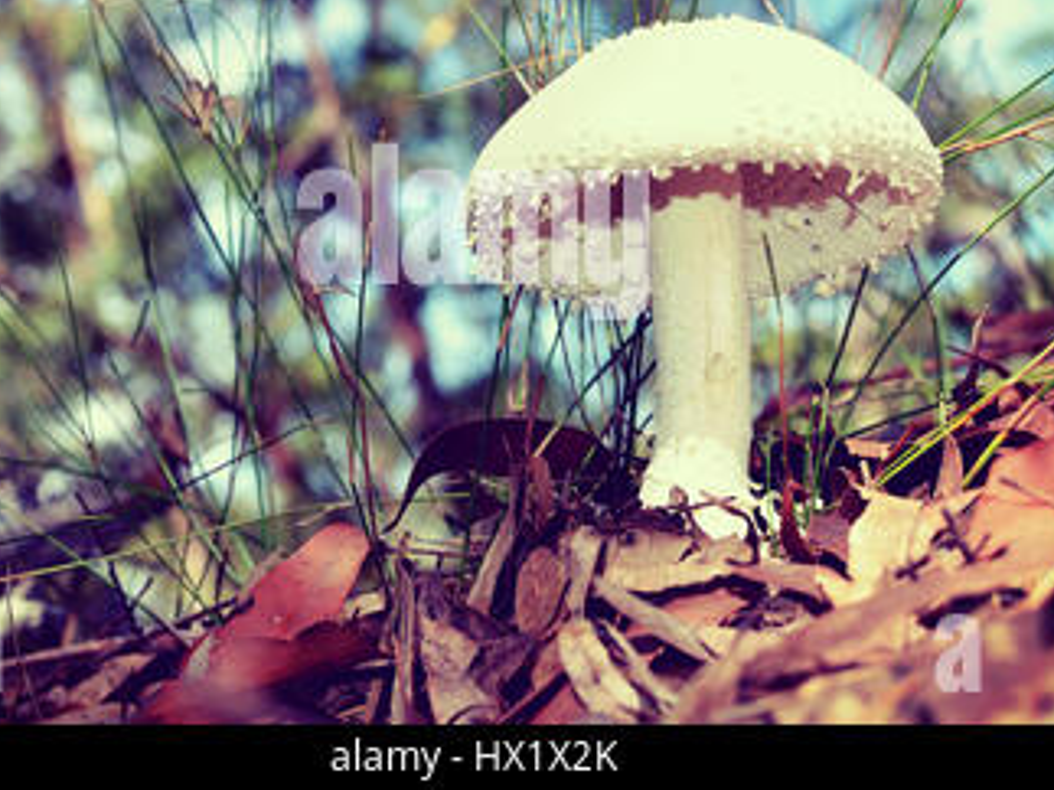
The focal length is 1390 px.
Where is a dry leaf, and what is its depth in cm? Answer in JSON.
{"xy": [670, 559], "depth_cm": 26.3}
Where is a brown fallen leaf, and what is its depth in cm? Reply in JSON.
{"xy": [275, 634], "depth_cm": 26.3}
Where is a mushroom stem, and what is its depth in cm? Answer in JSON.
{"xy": [699, 357], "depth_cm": 32.2}
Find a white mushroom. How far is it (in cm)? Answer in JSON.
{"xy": [703, 213], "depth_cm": 33.0}
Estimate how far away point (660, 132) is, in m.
0.281
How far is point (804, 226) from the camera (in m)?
0.371
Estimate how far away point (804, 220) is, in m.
0.368
